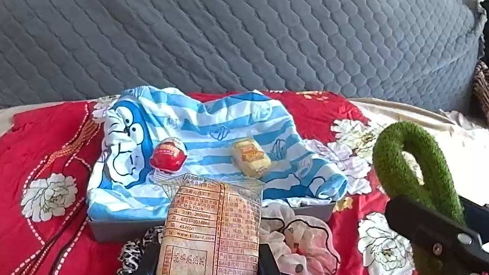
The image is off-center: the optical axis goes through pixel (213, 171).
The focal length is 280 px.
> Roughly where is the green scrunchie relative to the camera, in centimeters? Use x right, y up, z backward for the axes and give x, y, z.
11.4, -0.8, -10.7
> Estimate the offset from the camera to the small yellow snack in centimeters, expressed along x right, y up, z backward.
5.8, 2.7, -40.0
